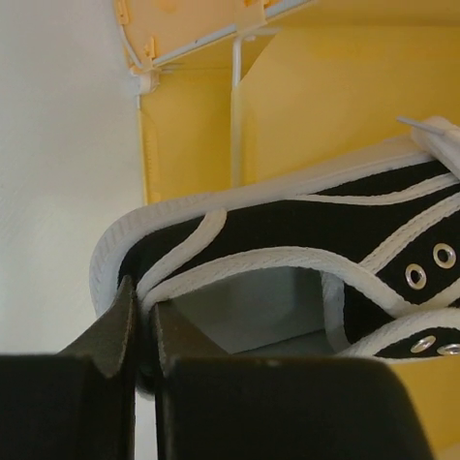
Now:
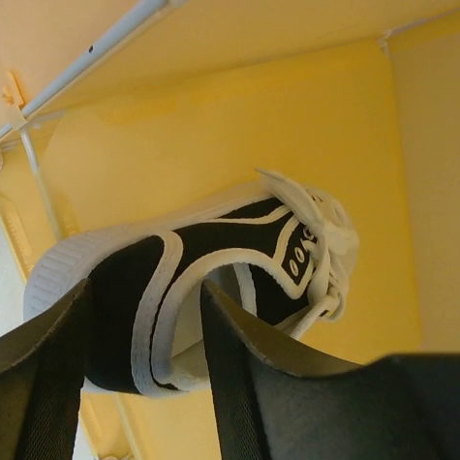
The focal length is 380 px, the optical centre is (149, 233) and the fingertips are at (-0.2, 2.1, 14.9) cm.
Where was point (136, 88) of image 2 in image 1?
[356, 23]
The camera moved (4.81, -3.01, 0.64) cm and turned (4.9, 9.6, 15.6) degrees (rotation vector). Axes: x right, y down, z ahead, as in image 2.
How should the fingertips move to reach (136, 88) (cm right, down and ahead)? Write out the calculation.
Match in image 1: (356, 23)
Lens distortion: small
Corrected for the turn = (356, 23) rotated by (-4.9, -9.6, -15.6) degrees = (222, 40)
Disparity in x = 222 - 136 = 86 px
Pixels from centre = 222 - 149 = 73 px
Depth = (focal length * move right - pixels from centre * move ahead) / disparity = (380 * 4.81 - 73 * 0.64) / 86 = (1827.8 - 46.72) / 86 = 1781.08 / 86 = 20.7 cm
Right of the camera = (x - centre x) * depth / focal length = (136 - 149) * 20.7 / 380 = -0.7 cm
Down from the camera = (y - centre y) * depth / focal length = (88 - 233) * 20.7 / 380 = -7.9 cm
From the fingertips = (right, down, depth) - fingertips = (-0.7, -7.9, 20.7) - (-0.2, 2.1, 14.9) = (-0.5, -10.0, 5.8) cm
If I closed now, would that point be between the fingertips? no
